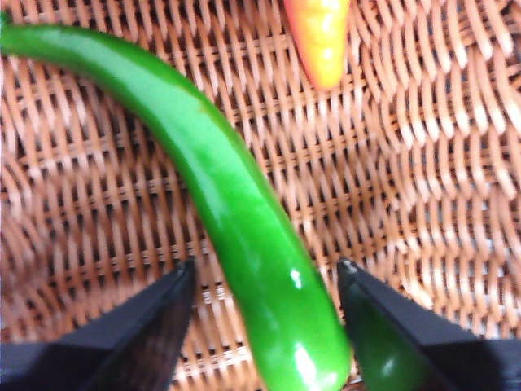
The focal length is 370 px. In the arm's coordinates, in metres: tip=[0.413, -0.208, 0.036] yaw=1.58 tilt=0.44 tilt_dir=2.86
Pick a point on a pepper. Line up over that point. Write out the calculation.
Pepper: pixel (235, 213)
Going straight down, the gripper lands at: (266, 270)
Offset right in the picture ≈ -0.013 m
Offset up in the picture ≈ 0.021 m
Picture right, in the arm's axes = (cos(yaw), sin(yaw)) = (cos(1.58), sin(1.58)) = (-0.009, 1.000)
Picture up, in the arm's axes = (-sin(yaw), cos(yaw)) = (-1.000, -0.009)
Move = offset right × picture right + offset up × picture up = -0.013 × (-0.009, 1.000) + 0.021 × (-1.000, -0.009) = (-0.021, -0.013) m
New position = tip + move = (0.413, -0.208) + (-0.021, -0.013) = (0.392, -0.221) m
Distance to move = √((-0.021)² + (-0.013)²) = 0.025 m
Lined up to begin with (within 0.02 m)? 0.025 ≥ 0.02, so no
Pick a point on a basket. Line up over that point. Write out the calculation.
Basket: pixel (424, 163)
Going straight down, the gripper lands at: (266, 270)
Offset right in the picture ≈ 0.057 m
Offset up in the picture ≈ 0.038 m
Picture right, in the arm's axes = (cos(yaw), sin(yaw)) = (cos(1.58), sin(1.58)) = (-0.009, 1.000)
Picture up, in the arm's axes = (-sin(yaw), cos(yaw)) = (-1.000, -0.009)
Move = offset right × picture right + offset up × picture up = 0.057 × (-0.009, 1.000) + 0.038 × (-1.000, -0.009) = (-0.039, 0.057) m
New position = tip + move = (0.413, -0.208) + (-0.039, 0.057) = (0.374, -0.151) m
Distance to move = √((-0.039)² + 0.057²) = 0.069 m
Lined up to begin with (within 0.02 m)? 0.069 ≥ 0.02, so no
